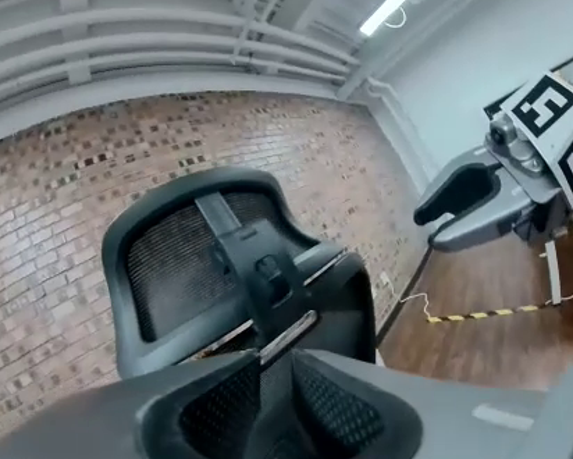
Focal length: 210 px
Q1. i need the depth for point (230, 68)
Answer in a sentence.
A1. It's about 1.61 m away.

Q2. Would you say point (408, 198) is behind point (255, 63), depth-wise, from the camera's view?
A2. Yes

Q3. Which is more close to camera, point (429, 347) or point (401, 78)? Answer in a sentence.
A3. Point (429, 347) is closer to the camera.

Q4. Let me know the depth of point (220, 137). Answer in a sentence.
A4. The depth is 1.34 m.

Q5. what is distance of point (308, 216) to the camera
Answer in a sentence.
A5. The depth is 1.52 m.

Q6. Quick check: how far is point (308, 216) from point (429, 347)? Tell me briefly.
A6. Roughly 1.47 m in a straight line.

